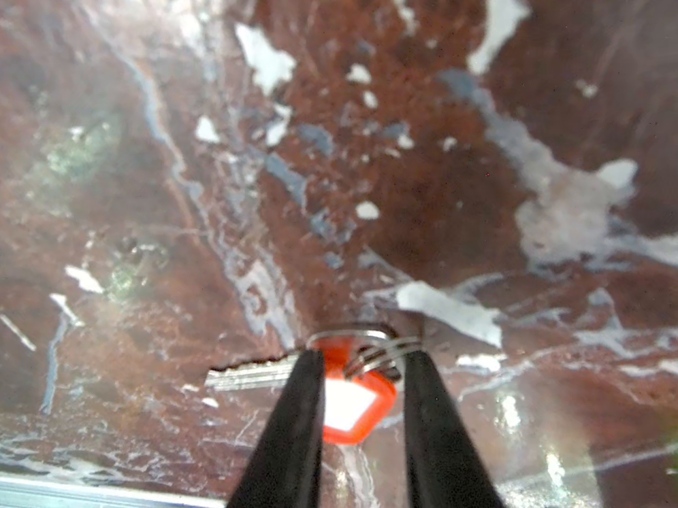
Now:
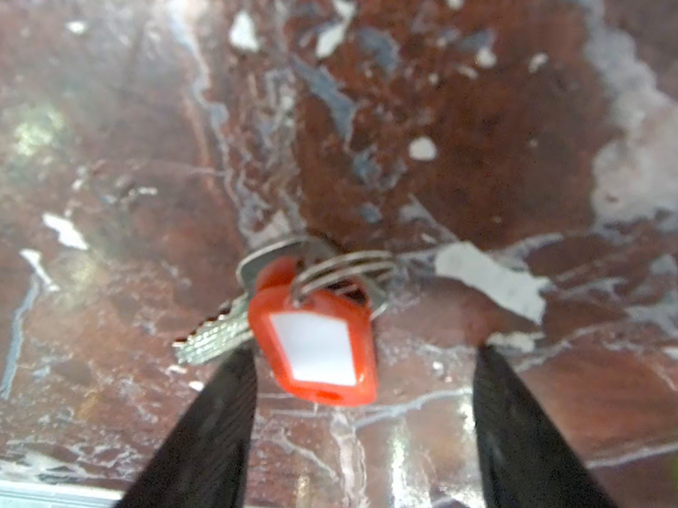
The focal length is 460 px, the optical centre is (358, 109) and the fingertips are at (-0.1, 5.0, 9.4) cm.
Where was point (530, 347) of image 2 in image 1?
[497, 367]
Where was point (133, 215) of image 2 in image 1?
[137, 266]
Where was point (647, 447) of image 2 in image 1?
[628, 454]
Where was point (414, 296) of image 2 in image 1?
[385, 325]
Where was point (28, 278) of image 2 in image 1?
[58, 316]
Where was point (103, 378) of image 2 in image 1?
[128, 396]
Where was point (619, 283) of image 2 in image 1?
[563, 312]
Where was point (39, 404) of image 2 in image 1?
[76, 417]
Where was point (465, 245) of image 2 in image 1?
[420, 284]
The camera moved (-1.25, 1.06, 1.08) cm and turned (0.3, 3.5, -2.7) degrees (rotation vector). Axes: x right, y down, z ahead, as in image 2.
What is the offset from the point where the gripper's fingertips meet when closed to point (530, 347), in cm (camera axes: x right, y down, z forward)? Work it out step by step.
Same point in image 1: (497, 367)
Lens distortion: small
Corrected for the turn = (497, 367) rotated by (-0.3, -3.5, 2.7) degrees = (455, 372)
Shift in x = 455 - 530 = -75 px
Pixels from centre = 455 - 358 = 97 px
Depth = (focal length * move right - pixels from centre * move ahead) / shift = (460 * (-1.25) - 97 * 1.08) / (-75) = (-575 - 104.76) / (-75) = -679.76 / (-75) = 9.1 cm
Right of the camera ~ 3.4 cm
Down from the camera ~ 4.4 cm
From the fingertips = (right, down, depth) - fingertips = (3.4, 4.4, 9.1) - (-0.1, 5.0, 9.4) = (3.5, -0.6, -0.3) cm
Between the fingers? maybe
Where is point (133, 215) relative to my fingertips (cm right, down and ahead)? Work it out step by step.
Same point in image 1: (137, 266)
Lens distortion: small, but non-square pixels can throw off triangulation
Estimated depth ~ 7.5 cm
Right of the camera = (x - centre x) * depth / focal length = (133 - 358) * 7.5 / 460 = -3.7 cm
Down from the camera = (y - centre y) * depth / focal length = (215 - 109) * 7.5 / 460 = 1.7 cm
From the fingertips = (right, down, depth) - fingertips = (-3.7, 1.7, 7.5) - (-0.1, 5.0, 9.4) = (-3.6, -3.3, -1.9) cm
Between the fingers? no
